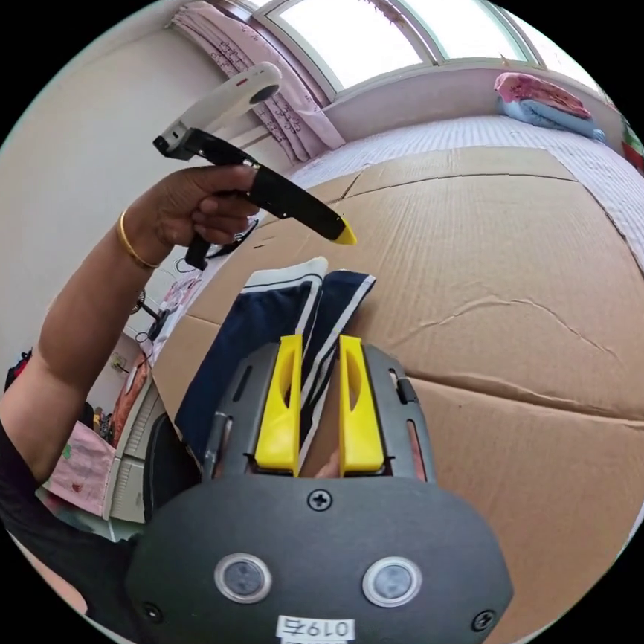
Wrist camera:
the spot at (449, 312) observed depth - 21 centimetres
the spot at (398, 197) distance from viewpoint - 44 centimetres
closer to camera (the spot at (377, 286) vs the spot at (138, 340)) - the spot at (377, 286)
